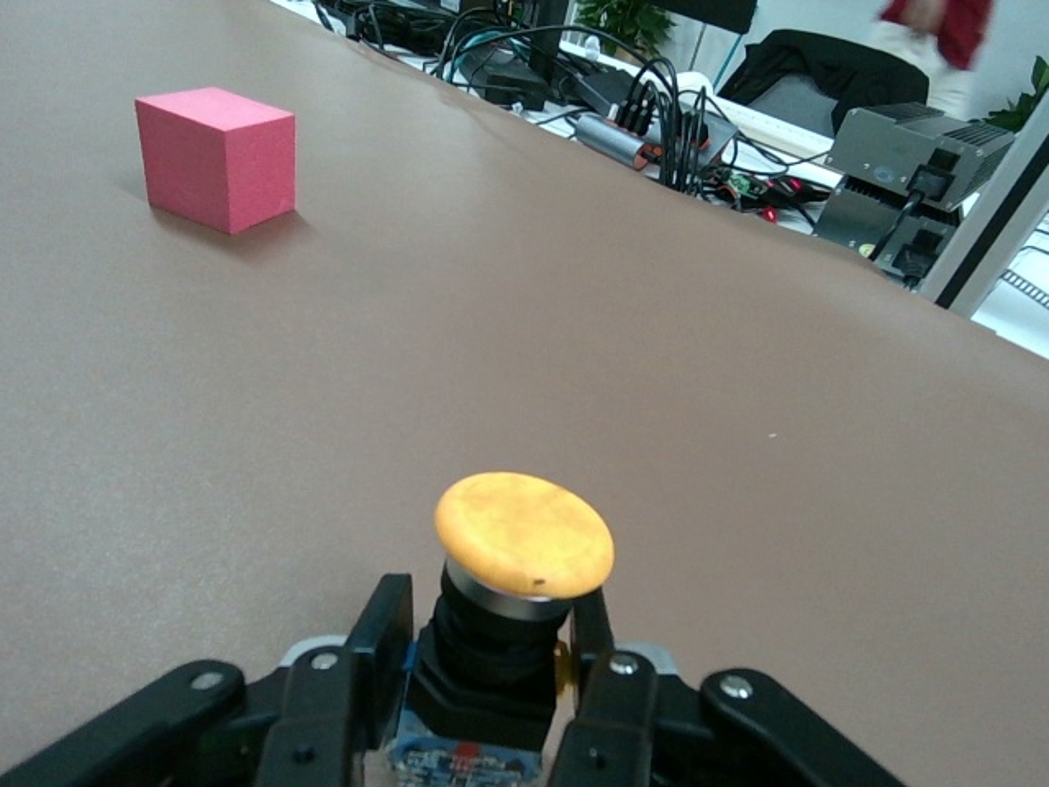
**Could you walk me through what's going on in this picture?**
A black gripper reaches in from the bottom over a brownish surface, with a yellow round-topped object between its fingers. A pink block sits off to the upper left. Beyond the edge of the surface are tangled cables, electronics, a chair, some plants and part of a person.

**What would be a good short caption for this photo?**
Robot gripper and pink block on a table

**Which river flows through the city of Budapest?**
The Danube flows through Budapest.

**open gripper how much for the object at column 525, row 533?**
4 cm

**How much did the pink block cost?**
The photo can't tell me that.

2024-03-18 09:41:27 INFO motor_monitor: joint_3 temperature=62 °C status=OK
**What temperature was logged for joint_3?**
62 °C

